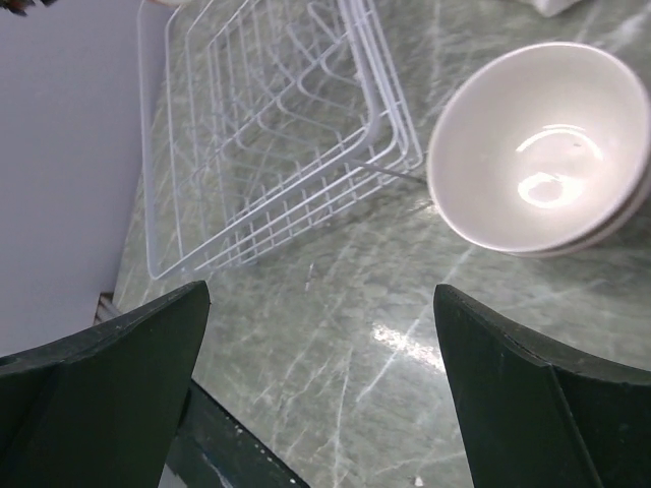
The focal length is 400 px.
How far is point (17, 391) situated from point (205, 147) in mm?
588

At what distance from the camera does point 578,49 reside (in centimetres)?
20.2

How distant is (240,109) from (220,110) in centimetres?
4.9

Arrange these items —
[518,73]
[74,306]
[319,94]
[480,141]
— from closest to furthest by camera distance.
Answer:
[518,73] → [480,141] → [319,94] → [74,306]

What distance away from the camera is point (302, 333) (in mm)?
425

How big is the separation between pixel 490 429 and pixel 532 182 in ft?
0.686

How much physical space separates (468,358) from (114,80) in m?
0.844

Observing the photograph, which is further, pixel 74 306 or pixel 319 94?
pixel 74 306

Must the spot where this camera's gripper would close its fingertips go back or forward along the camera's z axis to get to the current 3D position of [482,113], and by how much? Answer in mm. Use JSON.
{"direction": "forward", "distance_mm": 102}

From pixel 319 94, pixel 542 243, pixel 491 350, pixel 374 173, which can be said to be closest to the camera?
pixel 491 350

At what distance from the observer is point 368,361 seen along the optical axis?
36.5 centimetres

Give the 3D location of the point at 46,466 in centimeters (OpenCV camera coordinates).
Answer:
(-5.1, 4.0, 7.0)

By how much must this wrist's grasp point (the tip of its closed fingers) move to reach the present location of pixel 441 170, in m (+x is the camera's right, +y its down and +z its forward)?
(0.075, -0.064, 0.107)

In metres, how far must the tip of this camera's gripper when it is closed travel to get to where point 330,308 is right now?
0.259

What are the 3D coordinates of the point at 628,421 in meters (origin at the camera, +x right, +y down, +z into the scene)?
(0.038, 0.023, 0.051)

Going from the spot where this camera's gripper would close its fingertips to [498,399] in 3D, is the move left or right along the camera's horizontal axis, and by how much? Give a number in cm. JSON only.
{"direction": "right", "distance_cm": 4.3}

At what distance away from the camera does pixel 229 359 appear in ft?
1.652

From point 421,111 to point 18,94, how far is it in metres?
0.675

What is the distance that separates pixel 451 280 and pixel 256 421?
284mm

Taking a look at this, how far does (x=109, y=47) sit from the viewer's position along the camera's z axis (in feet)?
2.384

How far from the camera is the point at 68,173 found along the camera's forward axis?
0.723m

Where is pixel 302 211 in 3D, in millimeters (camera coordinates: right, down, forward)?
(-34, -34, 450)

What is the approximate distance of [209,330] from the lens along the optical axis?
0.541 metres

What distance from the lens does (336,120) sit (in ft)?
1.420

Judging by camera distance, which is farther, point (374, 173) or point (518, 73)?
point (374, 173)

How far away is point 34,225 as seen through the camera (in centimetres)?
70.3
